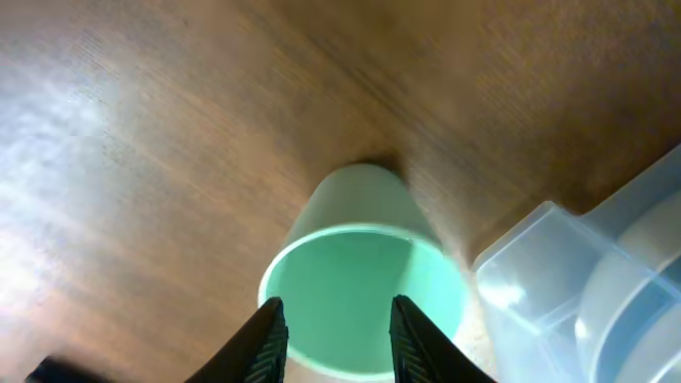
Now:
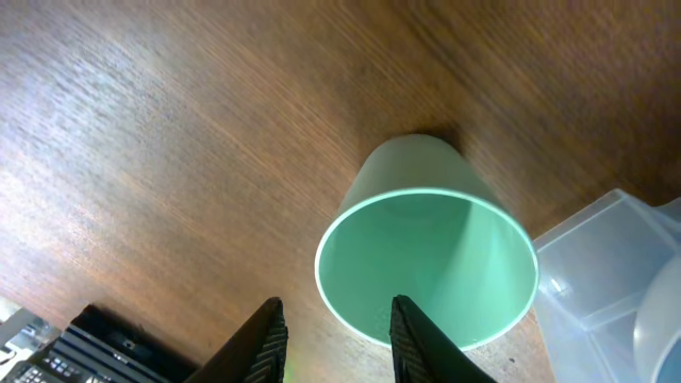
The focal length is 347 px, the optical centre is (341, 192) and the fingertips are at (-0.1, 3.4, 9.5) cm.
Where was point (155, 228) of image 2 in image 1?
[112, 271]
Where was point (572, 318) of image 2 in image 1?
[525, 323]
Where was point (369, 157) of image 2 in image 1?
[318, 187]
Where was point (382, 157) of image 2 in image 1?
[330, 188]
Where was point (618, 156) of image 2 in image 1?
[543, 171]
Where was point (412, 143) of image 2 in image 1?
[356, 172]
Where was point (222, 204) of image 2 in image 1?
[179, 243]
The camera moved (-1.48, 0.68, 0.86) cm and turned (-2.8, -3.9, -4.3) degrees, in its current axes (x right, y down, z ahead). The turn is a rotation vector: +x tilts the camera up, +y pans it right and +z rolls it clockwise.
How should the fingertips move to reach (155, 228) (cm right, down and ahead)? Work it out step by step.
In image 1: (112, 271)
Lens distortion: small, but the shift is too small to rely on once the turn is undone
Depth by eye ≈ 24.3 cm
Right of the camera = (x - centre x) × depth / focal length = (155 - 341) × 24.3 / 347 = -13.0 cm
Down from the camera = (y - centre y) × depth / focal length = (228 - 192) × 24.3 / 347 = 2.5 cm
Offset = (right, down, depth) - fingertips = (-13.0, 2.5, 24.3) - (-0.1, 3.4, 9.5) = (-12.9, -0.9, 14.8) cm
Between the fingers? no
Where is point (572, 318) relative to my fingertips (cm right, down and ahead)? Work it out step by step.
In image 1: (525, 323)
Lens distortion: small, but the shift is too small to rely on once the turn is undone
Depth by eye ≈ 21.8 cm
Right of the camera ≈ 14.7 cm
Down from the camera ≈ 8.0 cm
Offset = (right, down, depth) - fingertips = (14.7, 8.0, 21.8) - (-0.1, 3.4, 9.5) = (14.8, 4.6, 12.3) cm
Between the fingers? no
